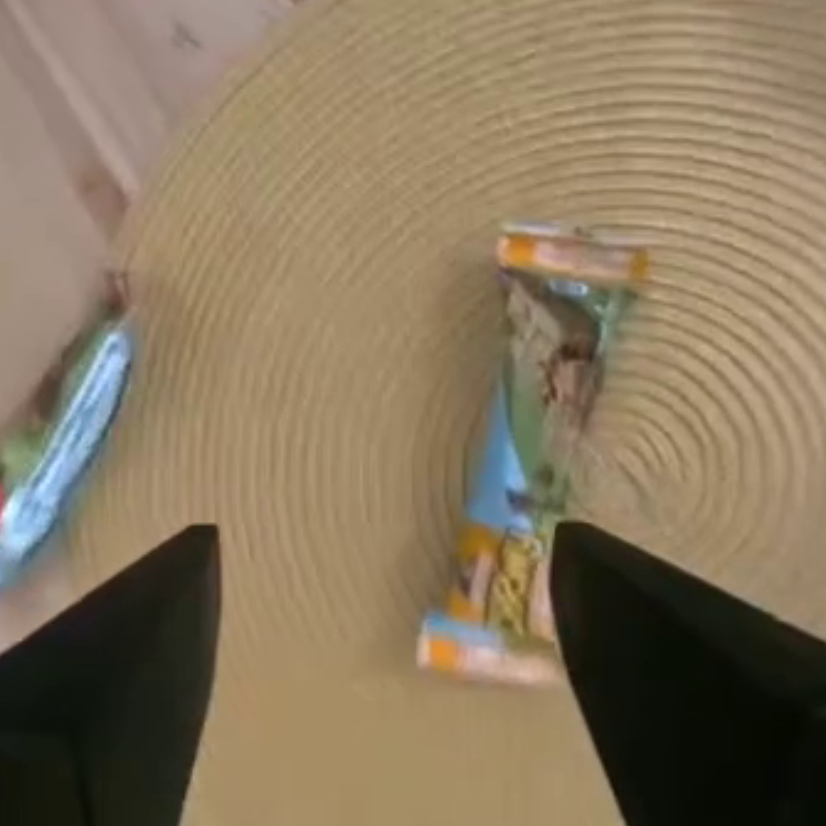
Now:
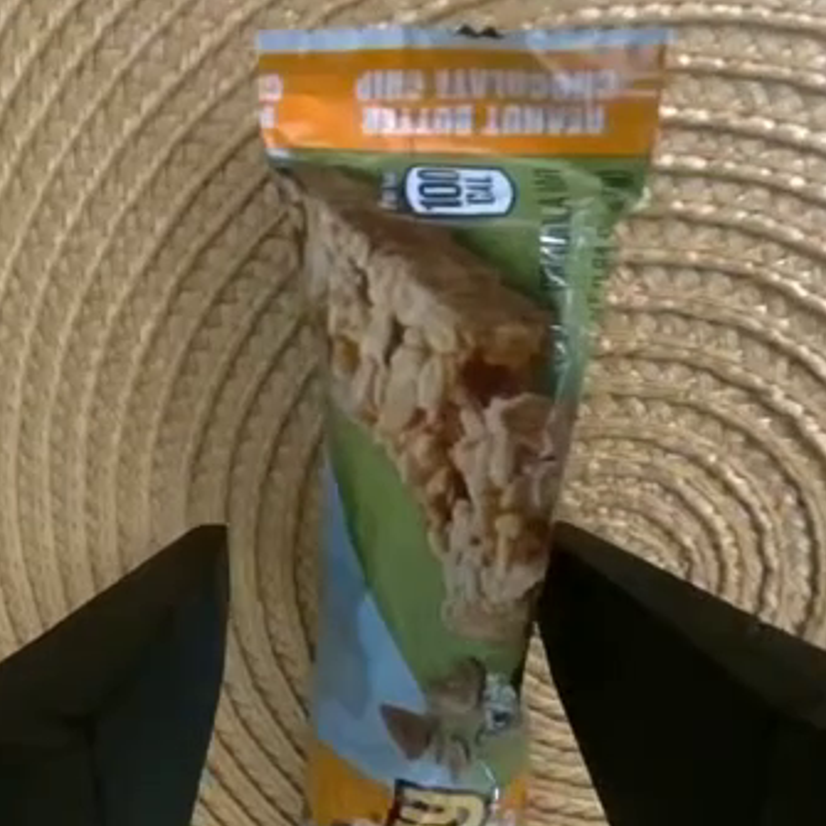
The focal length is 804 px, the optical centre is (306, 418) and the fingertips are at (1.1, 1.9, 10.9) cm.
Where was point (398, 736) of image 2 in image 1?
[510, 504]
